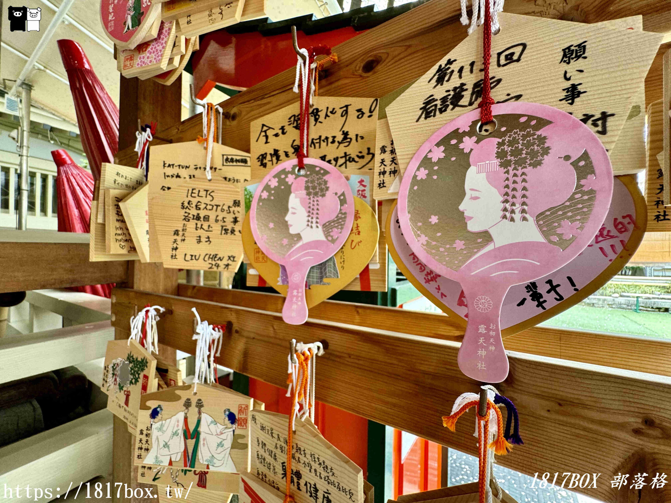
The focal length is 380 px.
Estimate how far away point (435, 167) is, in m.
0.21
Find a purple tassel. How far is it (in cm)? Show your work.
Pixel: (509, 420)
Opposite edges: (502, 395), (517, 444)
Span in pixels = √((517 − 502)² + (444 − 395)²) = 51 px
Physical span ≈ 2.8 cm
Depth = focal length × physical span ÷ span in pixels = 380 × 2.8 ÷ 51 = 20.9 cm
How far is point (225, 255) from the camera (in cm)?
35.8
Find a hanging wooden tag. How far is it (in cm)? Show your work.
Pixel: (502, 211)
Opposite edges: (460, 368), (547, 107)
Span in pixels = √((547 − 460)² + (368 − 107)²) = 275 px
Physical span ≈ 14.0 cm
Depth = focal length × physical span ÷ span in pixels = 380 × 14.0 ÷ 275 = 19.3 cm
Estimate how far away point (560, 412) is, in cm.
20.5
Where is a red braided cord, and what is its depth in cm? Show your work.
Pixel: (304, 116)
Opposite edges: (301, 167), (308, 50)
Span in pixels = √((308 − 301)² + (167 − 50)²) = 117 px
Physical span ≈ 8.9 cm
Depth = focal length × physical span ÷ span in pixels = 380 × 8.9 ÷ 117 = 28.9 cm
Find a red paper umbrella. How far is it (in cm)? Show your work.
Pixel: (75, 205)
Opposite edges: (61, 149), (95, 294)
Span in pixels = √((95 − 61)² + (294 − 149)²) = 149 px
Physical span ≈ 43.2 cm
Depth = focal length × physical span ÷ span in pixels = 380 × 43.2 ÷ 149 = 110.2 cm
